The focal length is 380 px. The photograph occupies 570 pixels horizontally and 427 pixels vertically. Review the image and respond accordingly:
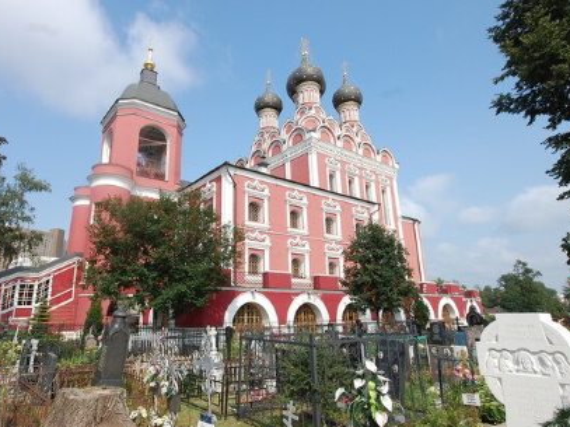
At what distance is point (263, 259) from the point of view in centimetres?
2047

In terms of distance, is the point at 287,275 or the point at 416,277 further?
the point at 416,277

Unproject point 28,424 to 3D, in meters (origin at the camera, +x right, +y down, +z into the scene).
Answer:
(-4.15, 3.43, 5.73)

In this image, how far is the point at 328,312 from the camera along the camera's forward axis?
68.6ft

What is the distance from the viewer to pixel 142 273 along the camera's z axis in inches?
576

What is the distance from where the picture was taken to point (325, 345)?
5.96 meters

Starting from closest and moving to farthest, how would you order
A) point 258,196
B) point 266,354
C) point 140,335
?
point 266,354, point 140,335, point 258,196

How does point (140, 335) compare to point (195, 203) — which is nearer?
point (140, 335)

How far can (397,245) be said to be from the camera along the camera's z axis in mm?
19872

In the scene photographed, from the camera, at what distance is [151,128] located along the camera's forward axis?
83.1 feet

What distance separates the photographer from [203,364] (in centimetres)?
683

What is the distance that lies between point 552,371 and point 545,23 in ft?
35.9

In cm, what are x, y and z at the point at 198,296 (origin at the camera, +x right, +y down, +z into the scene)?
(-365, 344, 1542)

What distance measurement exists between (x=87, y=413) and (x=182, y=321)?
1408 cm

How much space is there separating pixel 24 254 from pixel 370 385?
32.6m

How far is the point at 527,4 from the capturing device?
1310 cm

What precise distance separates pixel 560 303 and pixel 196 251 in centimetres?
8858

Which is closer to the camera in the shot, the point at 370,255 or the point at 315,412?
the point at 315,412

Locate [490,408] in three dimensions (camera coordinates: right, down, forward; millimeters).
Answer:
(3505, 3351, 6890)

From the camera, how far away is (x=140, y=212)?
15368 mm

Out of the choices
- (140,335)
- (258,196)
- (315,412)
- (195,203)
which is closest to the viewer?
(315,412)

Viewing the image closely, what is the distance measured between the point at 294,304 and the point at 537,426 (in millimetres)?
15715

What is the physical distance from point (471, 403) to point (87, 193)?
2293cm
